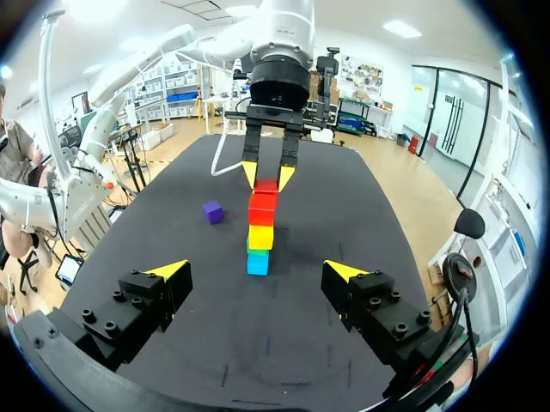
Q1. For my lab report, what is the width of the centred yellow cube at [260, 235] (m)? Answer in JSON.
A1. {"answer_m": 0.030}

